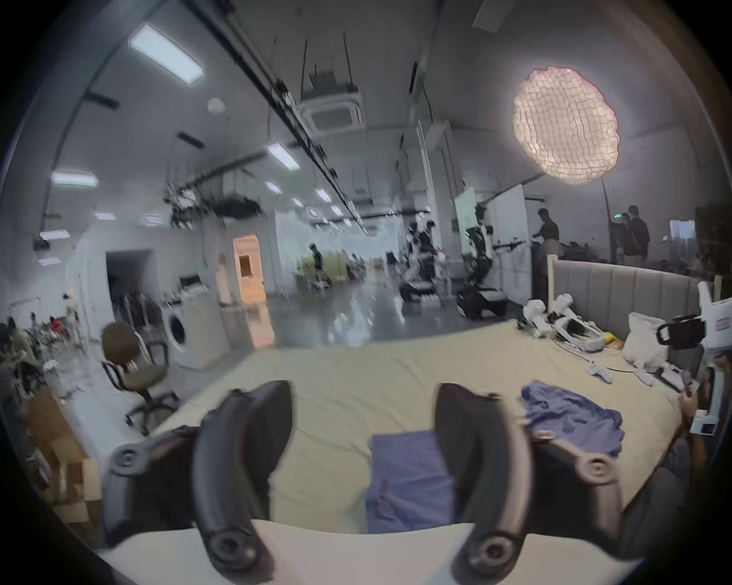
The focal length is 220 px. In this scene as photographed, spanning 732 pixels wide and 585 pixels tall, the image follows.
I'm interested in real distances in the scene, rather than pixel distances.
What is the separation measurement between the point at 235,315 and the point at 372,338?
4.159 m

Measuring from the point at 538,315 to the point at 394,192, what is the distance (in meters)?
7.792

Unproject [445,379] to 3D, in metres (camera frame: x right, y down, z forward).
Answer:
(0.290, 0.316, 0.721)

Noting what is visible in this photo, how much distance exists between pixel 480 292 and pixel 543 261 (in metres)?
1.489

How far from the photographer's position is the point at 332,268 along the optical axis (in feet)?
24.084

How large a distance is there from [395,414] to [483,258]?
269.7 cm

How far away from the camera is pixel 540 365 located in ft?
2.084

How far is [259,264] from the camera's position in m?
6.840

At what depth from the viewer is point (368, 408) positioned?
618mm

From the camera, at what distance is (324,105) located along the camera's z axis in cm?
229.6

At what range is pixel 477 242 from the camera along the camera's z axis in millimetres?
2656

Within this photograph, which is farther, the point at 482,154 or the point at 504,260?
the point at 482,154

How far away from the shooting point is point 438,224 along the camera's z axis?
5.864 meters

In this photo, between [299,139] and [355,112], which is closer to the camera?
[355,112]

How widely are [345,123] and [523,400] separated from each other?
3.993 metres

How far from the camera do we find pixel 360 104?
7.786 ft

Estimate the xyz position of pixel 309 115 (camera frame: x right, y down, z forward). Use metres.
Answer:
(-0.857, -2.689, 2.465)

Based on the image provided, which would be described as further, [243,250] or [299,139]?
[243,250]

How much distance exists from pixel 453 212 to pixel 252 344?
6.016 m

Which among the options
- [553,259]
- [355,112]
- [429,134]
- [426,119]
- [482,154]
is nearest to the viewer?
[553,259]

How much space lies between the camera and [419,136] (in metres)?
5.391

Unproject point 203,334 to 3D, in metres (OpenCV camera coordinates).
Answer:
(-1.853, 0.475, 1.982)

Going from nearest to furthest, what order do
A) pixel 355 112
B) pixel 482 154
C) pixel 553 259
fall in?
pixel 553 259 < pixel 355 112 < pixel 482 154
